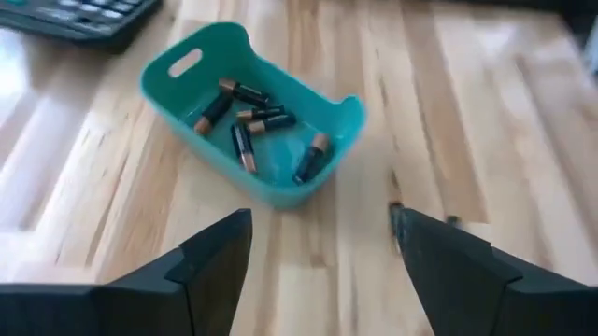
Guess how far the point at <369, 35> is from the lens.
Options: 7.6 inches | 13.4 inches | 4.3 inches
13.4 inches
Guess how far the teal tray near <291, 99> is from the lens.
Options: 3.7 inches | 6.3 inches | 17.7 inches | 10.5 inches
10.5 inches
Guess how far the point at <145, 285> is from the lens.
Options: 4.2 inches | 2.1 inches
2.1 inches
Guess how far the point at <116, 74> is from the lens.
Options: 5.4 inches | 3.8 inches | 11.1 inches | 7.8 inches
11.1 inches
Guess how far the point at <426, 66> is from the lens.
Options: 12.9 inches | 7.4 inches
12.9 inches
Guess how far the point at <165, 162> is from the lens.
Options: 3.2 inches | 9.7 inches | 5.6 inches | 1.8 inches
9.7 inches
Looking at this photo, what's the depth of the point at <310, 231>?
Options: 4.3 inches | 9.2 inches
9.2 inches
